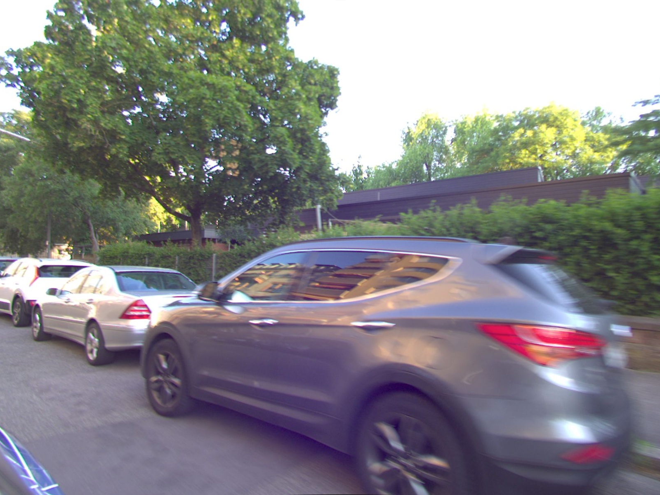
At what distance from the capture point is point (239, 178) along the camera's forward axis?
13.4 m

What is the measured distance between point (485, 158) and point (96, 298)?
3311 centimetres

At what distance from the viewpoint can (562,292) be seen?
2.22 metres

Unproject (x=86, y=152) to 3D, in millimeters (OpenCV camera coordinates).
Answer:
(-8389, -3177, 14468)

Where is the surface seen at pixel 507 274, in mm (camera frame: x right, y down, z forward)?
(985, 147, 2241)

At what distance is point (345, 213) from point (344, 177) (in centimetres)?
530

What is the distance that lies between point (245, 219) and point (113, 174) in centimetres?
503

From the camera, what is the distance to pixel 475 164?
37396mm

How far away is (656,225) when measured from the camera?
232 inches

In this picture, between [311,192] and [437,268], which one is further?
[311,192]

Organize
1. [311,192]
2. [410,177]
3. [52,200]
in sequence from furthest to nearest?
[410,177]
[52,200]
[311,192]

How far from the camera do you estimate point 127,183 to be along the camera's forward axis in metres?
15.5

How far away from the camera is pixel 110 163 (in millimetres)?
14974

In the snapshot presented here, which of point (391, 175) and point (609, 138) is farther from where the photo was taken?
point (391, 175)

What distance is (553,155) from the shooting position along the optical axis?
2957 cm

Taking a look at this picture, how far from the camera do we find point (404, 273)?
2.73 metres

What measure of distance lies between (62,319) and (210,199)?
9026mm

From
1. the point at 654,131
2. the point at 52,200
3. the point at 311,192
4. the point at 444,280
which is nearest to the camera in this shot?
the point at 444,280

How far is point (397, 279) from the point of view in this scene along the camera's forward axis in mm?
2589

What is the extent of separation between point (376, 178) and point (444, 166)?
8.20 m

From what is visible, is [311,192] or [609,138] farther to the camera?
[311,192]

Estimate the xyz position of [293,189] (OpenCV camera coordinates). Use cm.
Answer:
(-110, -175, 1271)

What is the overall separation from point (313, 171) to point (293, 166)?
1921 mm
